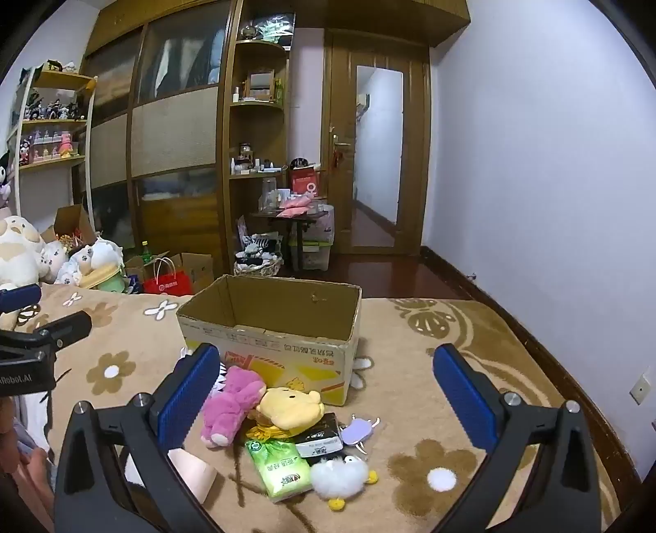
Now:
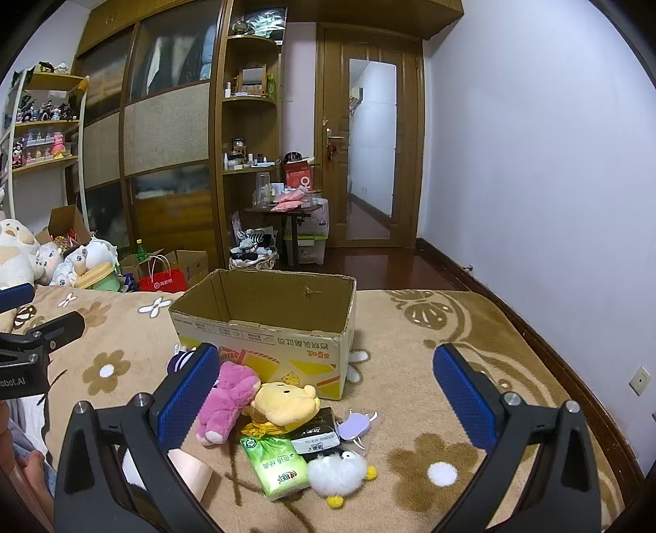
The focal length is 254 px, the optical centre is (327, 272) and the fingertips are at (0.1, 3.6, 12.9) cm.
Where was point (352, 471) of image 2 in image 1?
[354, 474]
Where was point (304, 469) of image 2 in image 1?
[307, 472]
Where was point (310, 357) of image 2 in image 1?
[316, 363]
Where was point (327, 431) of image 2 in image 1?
[331, 436]
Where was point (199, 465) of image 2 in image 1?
[204, 467]
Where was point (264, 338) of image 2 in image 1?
[271, 345]
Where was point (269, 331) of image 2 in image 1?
[276, 337]
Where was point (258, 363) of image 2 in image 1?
[264, 368]
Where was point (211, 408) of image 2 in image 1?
[217, 411]
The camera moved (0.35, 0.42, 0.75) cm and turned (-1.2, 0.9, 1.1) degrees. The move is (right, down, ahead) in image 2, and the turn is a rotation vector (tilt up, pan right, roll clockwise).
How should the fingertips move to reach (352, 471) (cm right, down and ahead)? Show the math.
Match in image 1: (354, 474)
Lens distortion: too large to triangulate
Depth ≈ 17.9 cm
Right of the camera ≈ 2.3 cm
Down from the camera ≈ 18.3 cm
From the fingertips = (right, down, depth) - fingertips = (2.3, 18.3, 17.9) - (0.1, 3.6, 12.9) = (2.2, 14.7, 5.0) cm
Between the fingers? no
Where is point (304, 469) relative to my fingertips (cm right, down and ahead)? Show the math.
Match in image 1: (307, 472)
Lens distortion: too large to triangulate
Depth ≈ 19.4 cm
Right of the camera ≈ -2.2 cm
Down from the camera ≈ 19.5 cm
From the fingertips = (right, down, depth) - fingertips = (-2.2, 19.5, 19.4) - (0.1, 3.6, 12.9) = (-2.3, 15.9, 6.5) cm
Between the fingers? no
